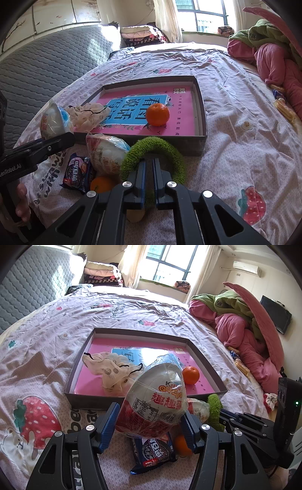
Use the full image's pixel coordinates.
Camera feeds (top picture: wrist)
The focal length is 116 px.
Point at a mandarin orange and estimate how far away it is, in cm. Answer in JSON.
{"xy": [157, 114], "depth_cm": 17.8}
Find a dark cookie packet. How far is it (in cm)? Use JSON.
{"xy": [78, 172], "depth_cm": 14.6}
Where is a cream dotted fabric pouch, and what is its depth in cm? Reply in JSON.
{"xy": [88, 116], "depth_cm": 20.6}
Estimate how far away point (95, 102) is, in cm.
33.9
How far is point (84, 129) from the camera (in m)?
0.198
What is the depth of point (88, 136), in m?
0.140
